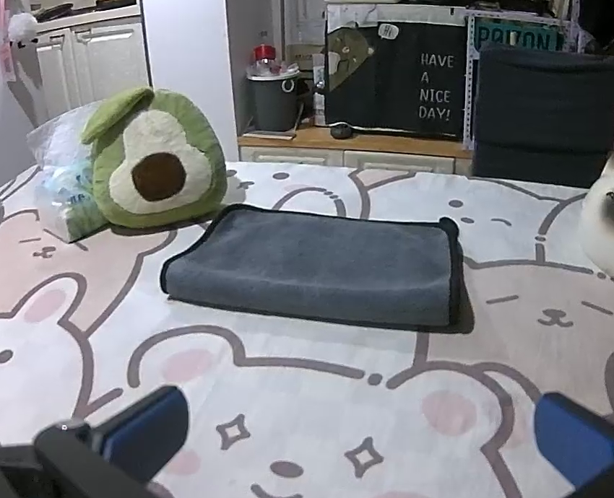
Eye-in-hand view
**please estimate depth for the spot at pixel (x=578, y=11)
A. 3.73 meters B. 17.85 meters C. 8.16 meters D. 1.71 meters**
D

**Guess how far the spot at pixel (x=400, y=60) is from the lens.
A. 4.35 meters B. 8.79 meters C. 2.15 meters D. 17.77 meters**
C

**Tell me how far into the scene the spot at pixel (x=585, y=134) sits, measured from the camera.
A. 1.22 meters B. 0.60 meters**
A

